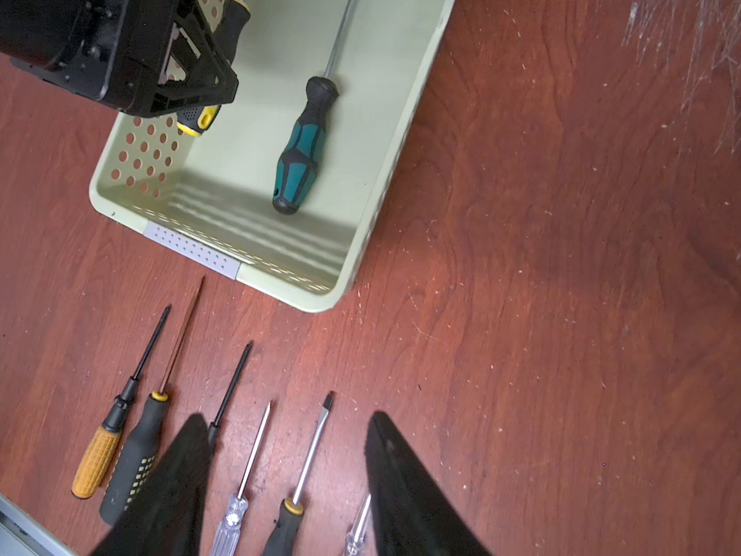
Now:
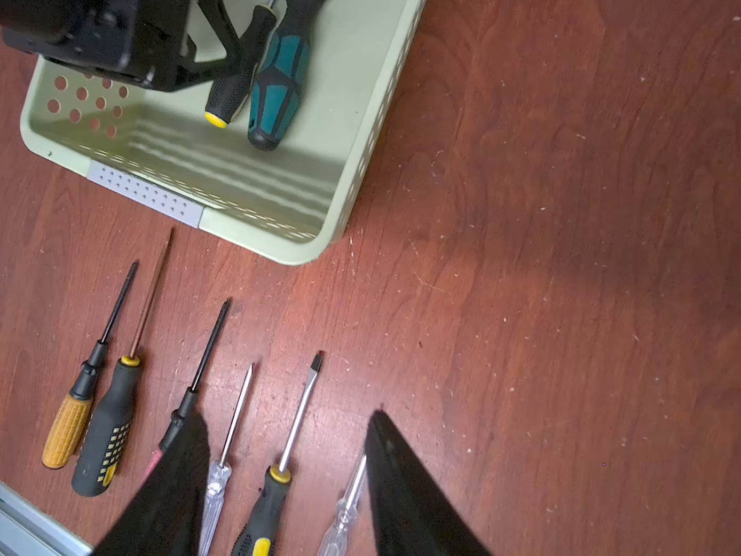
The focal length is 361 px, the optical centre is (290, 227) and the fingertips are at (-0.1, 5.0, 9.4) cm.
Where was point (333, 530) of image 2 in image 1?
out of view
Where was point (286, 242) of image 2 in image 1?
[307, 294]
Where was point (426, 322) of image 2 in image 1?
[424, 367]
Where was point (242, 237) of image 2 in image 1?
[269, 288]
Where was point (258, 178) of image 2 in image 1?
[279, 237]
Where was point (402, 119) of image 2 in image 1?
[401, 193]
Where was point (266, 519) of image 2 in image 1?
[280, 550]
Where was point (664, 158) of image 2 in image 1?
[616, 233]
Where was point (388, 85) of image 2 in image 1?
[393, 162]
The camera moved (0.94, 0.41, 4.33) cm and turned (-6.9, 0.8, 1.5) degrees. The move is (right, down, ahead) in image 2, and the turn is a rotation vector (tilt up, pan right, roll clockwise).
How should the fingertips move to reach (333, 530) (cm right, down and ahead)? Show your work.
Match in image 1: out of view, so can't triangulate
Estimated depth ≈ 22.9 cm
Right of the camera ≈ 2.8 cm
Down from the camera ≈ 18.0 cm
From the fingertips = (right, down, depth) − fingertips = (2.8, 18.0, 22.9) − (-0.1, 5.0, 9.4) = (2.9, 13.0, 13.5) cm
Between the fingers? no
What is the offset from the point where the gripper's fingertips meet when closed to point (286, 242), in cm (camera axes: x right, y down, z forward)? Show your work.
Match in image 1: (307, 294)
Lens distortion: small
Without the rotation = (307, 294) rotated by (6.9, -0.8, -1.5) degrees = (303, 249)
Parallax in x = 303 − 286 = 17 px
Pixels from centre = 303 − 290 = 13 px
Depth = (focal length × move right − pixels from centre × move ahead) / parallax = (361 × 0.94 − 13 × 4.33) / 17 = (339.34 − 56.29) / 17 = 283.05 / 17 = 16.7 cm
Right of the camera = (x − centre x) × depth / focal length = (286 − 290) × 16.7 / 361 = -0.2 cm
Down from the camera = (y − centre y) × depth / focal length = (242 − 227) × 16.7 / 361 = 0.7 cm
From the fingertips = (right, down, depth) − fingertips = (-0.2, 0.7, 16.7) − (-0.1, 5.0, 9.4) = (-0.1, -4.3, 7.3) cm
Between the fingers? no
